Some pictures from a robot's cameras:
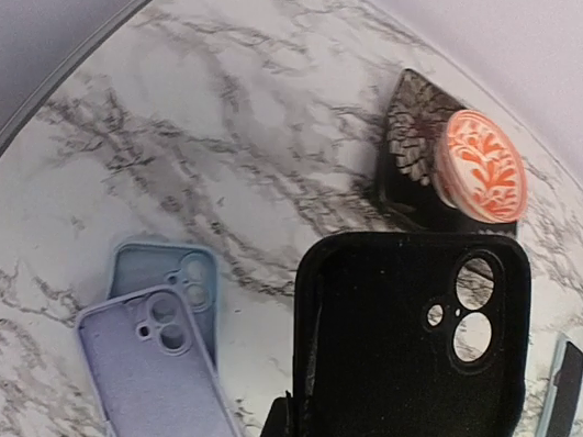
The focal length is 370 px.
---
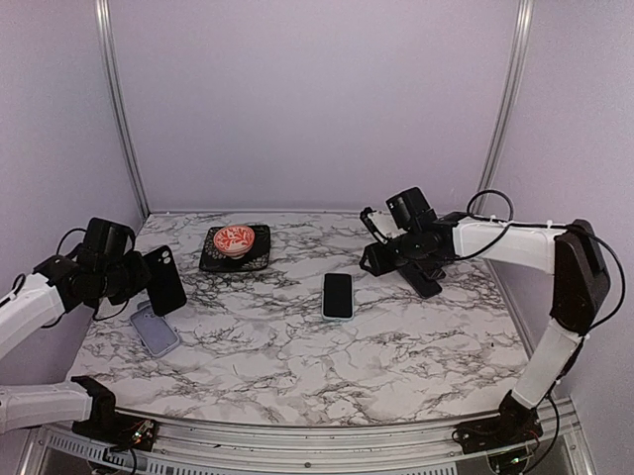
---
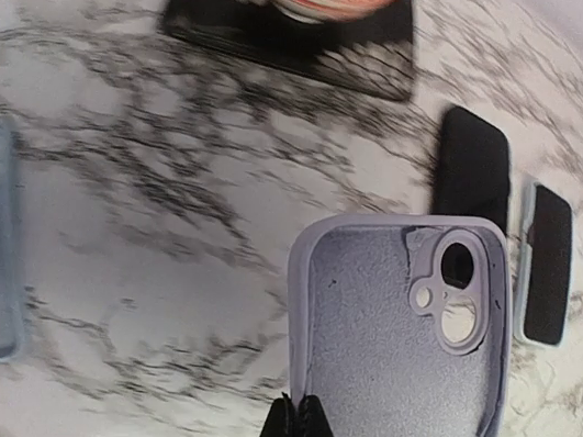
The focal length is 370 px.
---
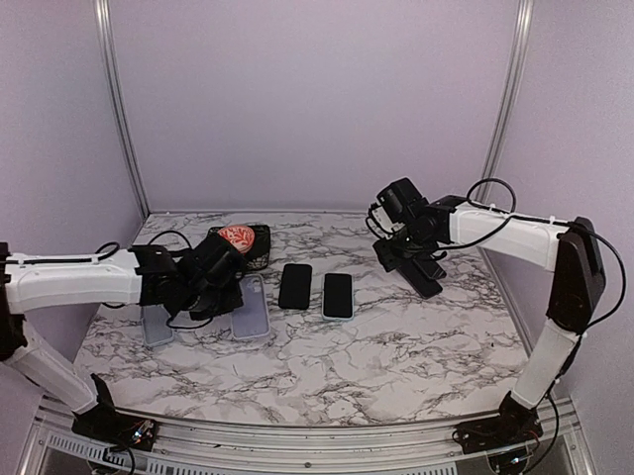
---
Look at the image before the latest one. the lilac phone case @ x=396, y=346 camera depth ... 117 mm.
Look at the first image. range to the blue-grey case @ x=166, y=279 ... 241 mm.
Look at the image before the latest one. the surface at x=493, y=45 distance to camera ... 345 mm.
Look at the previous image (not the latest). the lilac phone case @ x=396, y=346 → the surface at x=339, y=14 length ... 204 mm.
